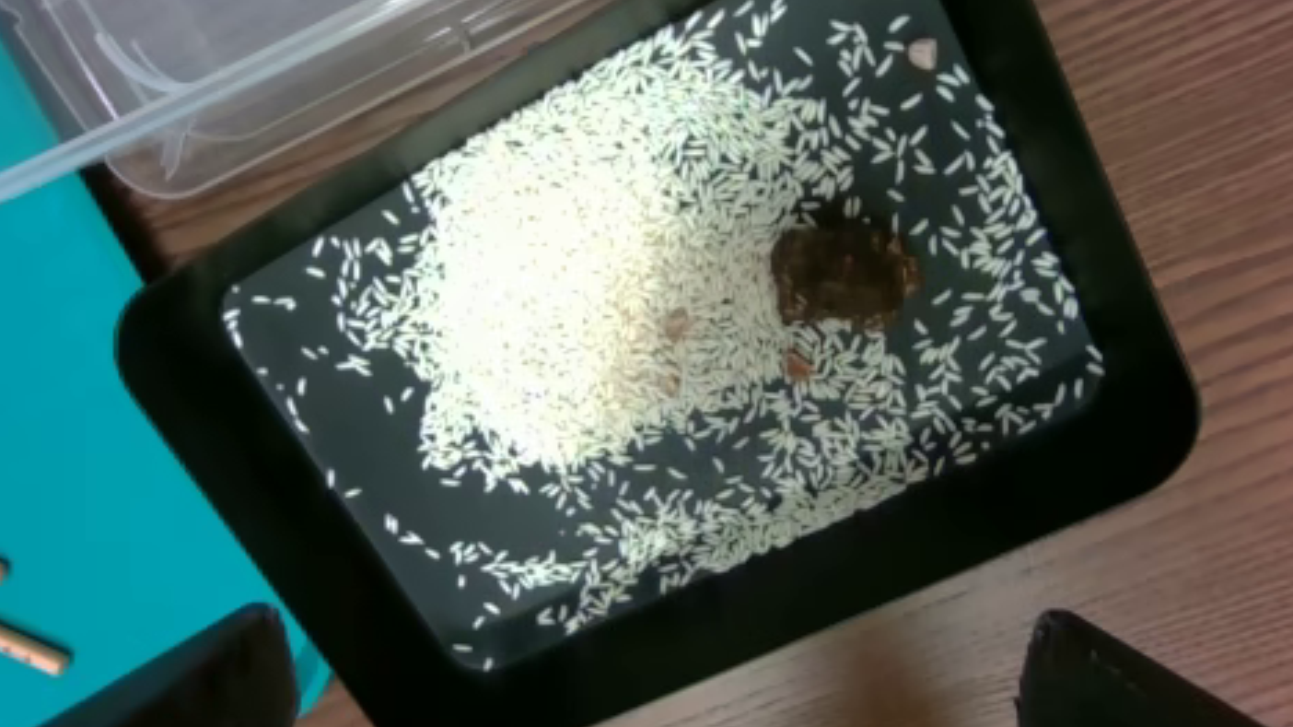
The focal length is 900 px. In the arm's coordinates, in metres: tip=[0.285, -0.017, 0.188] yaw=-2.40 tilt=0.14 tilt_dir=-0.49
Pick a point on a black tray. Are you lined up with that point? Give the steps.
Black tray: pixel (460, 717)
Spot straight below the gripper: (686, 260)
Offset right in the image ≈ -0.077 m
Offset up in the image ≈ -0.164 m
Image right, in the arm's axes = (cos(yaw), sin(yaw)) = (cos(-2.40), sin(-2.40)) = (-0.737, -0.675)
Image up, in the arm's axes = (-sin(yaw), cos(yaw)) = (0.675, -0.737)
Move = offset right × image right + offset up × image up = -0.077 × (-0.737, -0.675) + (-0.164) × (0.675, -0.737) = (-0.054, 0.173) m
Target = tip + move = (0.285, -0.017) + (-0.054, 0.173) = (0.231, 0.156) m
Distance to move = √((-0.054)² + 0.173²) = 0.181 m
Lined up (within 0.02 m)? 0.181 ≥ 0.02, so no
